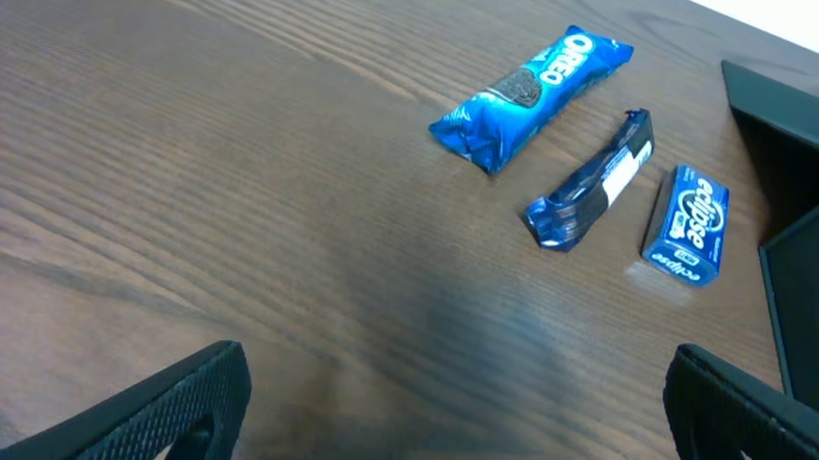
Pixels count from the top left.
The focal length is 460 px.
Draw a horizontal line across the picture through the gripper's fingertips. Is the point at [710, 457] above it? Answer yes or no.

No.

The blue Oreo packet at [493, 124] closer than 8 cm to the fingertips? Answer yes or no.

No

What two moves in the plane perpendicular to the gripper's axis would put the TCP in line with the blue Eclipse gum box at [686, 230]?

Go 13.7 cm right and 5.8 cm down.

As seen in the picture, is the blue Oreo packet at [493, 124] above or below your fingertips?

In the picture, the blue Oreo packet at [493, 124] is above the fingertips.

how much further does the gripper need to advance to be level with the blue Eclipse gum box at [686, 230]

Something like 16.4 cm.

